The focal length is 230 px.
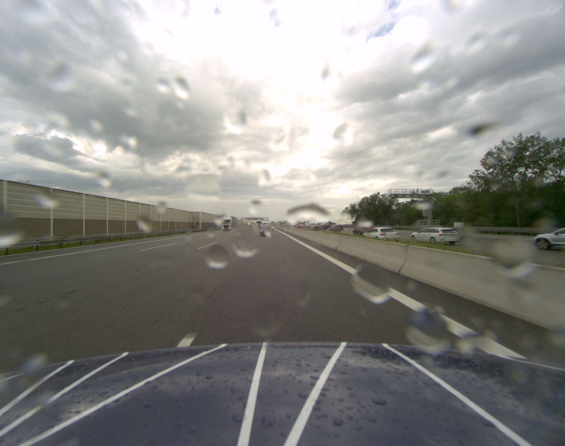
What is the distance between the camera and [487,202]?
5371cm

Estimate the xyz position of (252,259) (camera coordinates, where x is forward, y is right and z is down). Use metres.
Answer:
(10.66, -1.48, 1.71)

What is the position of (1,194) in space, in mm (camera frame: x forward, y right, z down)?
(17184, -22863, -2341)

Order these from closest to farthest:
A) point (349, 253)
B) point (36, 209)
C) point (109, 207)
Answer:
1. point (349, 253)
2. point (36, 209)
3. point (109, 207)

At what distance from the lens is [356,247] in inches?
413

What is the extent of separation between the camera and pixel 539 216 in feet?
180

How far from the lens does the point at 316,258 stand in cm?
1063

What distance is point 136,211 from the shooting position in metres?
36.3

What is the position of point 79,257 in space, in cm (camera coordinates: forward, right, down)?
(1216, -1149, 197)

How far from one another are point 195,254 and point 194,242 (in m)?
9.83

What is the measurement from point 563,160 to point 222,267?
66490 millimetres

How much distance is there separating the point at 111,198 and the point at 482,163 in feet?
248

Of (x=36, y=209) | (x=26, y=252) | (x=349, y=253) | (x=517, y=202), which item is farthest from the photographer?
(x=517, y=202)

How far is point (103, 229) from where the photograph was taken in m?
28.5

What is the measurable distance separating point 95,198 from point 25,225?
936 cm

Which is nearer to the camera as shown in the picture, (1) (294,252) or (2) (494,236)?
(1) (294,252)

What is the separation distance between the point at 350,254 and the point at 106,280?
9403mm

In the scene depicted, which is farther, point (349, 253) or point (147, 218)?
point (147, 218)

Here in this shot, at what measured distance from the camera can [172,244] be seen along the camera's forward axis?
2003cm

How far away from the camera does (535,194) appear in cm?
5068

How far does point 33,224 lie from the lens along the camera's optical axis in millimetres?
19489

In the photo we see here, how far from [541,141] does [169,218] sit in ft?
251

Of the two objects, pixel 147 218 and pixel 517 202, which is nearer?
pixel 147 218
